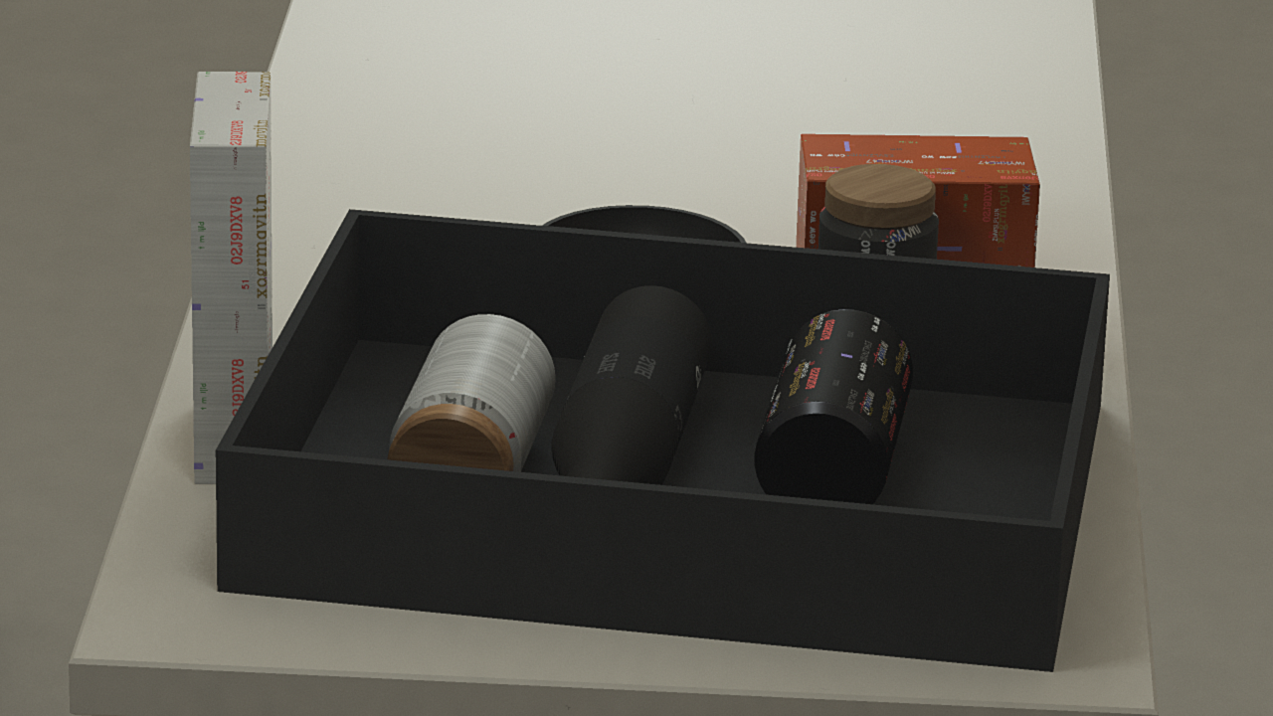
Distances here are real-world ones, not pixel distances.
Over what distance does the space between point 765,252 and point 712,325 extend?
52 mm

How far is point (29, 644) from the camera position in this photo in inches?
160.90

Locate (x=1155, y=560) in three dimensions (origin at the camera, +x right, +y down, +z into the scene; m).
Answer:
(0.447, 0.174, 4.279)

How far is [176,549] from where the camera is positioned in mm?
2410

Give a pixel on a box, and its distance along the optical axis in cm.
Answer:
(229, 251), 242.3 cm

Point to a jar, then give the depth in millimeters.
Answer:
(476,397), 2418 millimeters

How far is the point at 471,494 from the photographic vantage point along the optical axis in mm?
2327

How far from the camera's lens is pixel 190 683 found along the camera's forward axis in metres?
2.31

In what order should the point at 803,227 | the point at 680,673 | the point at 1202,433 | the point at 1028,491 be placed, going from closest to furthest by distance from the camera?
the point at 680,673, the point at 1028,491, the point at 803,227, the point at 1202,433

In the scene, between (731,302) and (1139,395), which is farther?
(1139,395)

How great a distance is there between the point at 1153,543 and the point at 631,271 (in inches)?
70.38

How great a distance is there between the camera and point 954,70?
3024 mm

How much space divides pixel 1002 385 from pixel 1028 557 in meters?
0.30

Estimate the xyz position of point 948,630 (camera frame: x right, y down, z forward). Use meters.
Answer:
(0.146, 0.127, 2.317)

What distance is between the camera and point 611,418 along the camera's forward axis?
95.37 inches

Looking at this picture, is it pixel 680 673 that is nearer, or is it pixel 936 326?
pixel 680 673

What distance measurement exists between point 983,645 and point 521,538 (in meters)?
0.22

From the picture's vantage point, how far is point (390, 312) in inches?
103.26

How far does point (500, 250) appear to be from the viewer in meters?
2.60
